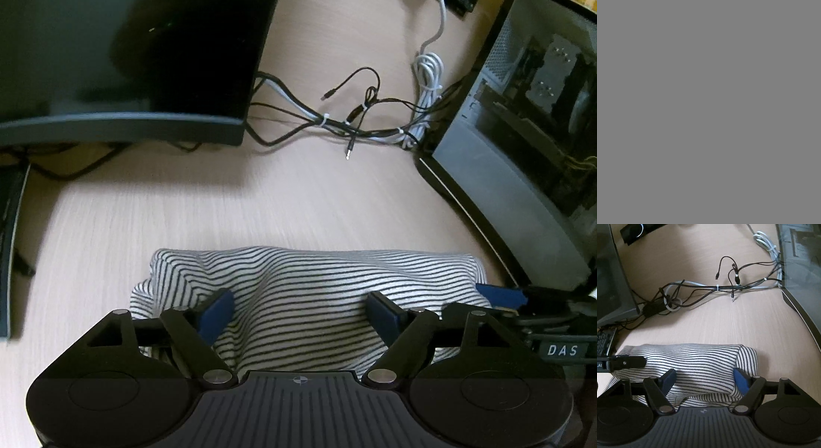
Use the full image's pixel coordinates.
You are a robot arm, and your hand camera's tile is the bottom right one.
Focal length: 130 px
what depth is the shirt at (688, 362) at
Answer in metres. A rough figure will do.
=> about 0.14 metres
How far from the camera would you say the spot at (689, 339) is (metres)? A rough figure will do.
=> about 0.28 metres
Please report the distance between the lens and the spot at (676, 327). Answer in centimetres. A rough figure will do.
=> about 33 centimetres
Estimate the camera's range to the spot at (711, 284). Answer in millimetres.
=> about 393 millimetres
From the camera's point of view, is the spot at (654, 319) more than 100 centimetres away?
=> no
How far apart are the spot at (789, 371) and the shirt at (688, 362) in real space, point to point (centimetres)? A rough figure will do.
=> about 15 centimetres
